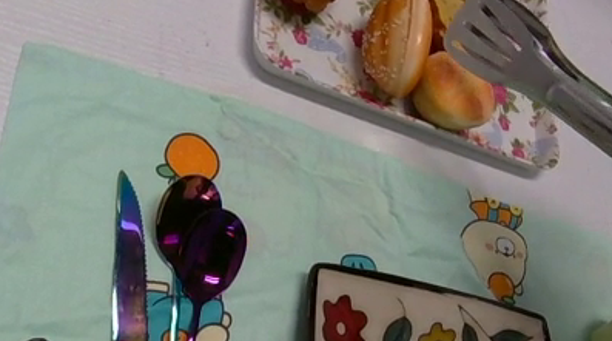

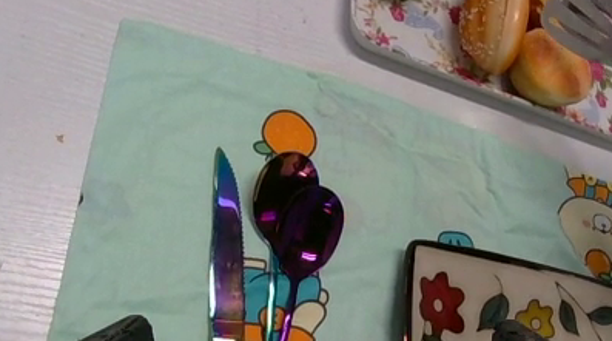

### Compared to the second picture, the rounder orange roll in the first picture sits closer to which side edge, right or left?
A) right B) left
B

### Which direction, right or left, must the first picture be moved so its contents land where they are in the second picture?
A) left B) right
B

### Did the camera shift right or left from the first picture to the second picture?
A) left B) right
A

